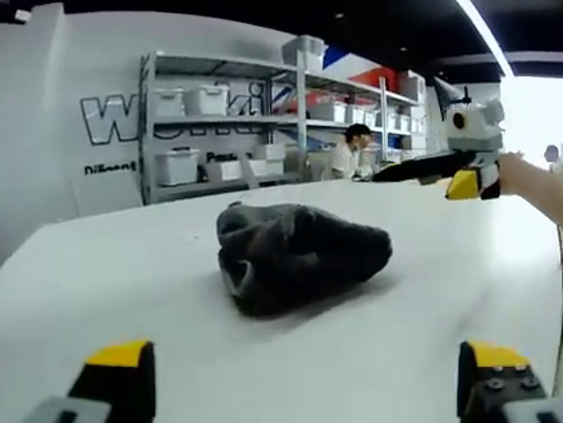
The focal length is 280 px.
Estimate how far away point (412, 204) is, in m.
0.899
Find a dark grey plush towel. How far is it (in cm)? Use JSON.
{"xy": [289, 256], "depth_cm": 26.8}
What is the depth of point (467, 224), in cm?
61.8
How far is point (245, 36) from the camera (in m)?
2.839
